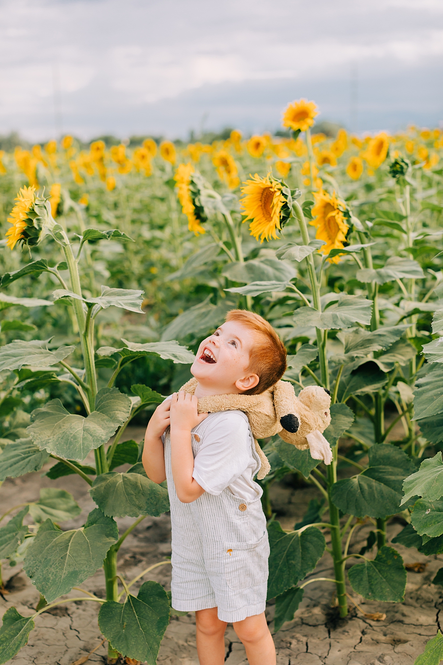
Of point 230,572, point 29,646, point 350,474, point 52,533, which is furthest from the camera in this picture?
point 350,474

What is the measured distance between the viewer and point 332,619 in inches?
81.3

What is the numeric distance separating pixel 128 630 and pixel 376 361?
3.70ft

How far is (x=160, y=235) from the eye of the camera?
5328 mm

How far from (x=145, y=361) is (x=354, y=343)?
2229 mm

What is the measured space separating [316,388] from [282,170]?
347cm

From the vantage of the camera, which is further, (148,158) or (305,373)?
(148,158)

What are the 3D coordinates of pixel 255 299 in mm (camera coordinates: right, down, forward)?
(156, -150, 2740)

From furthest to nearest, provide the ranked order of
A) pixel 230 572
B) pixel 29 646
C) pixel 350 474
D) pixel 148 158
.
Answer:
pixel 148 158 > pixel 350 474 > pixel 29 646 > pixel 230 572

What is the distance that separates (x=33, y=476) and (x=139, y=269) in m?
2.52

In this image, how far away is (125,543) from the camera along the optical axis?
2.62 metres

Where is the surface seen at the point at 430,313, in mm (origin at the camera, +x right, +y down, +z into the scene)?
(906, -84, 2580)

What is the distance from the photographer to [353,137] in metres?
7.91

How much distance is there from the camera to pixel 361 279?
2117 mm

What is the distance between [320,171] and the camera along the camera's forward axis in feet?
12.2

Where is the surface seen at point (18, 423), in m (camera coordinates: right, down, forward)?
(-0.81, 0.37, 2.39)

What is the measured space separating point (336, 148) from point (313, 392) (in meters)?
4.33

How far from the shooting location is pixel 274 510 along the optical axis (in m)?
2.80

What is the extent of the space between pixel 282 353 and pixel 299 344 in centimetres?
98

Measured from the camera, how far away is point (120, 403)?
5.38 feet

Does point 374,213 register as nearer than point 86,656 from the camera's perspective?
No

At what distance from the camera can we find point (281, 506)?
281 centimetres

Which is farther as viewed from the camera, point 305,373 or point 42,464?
point 305,373
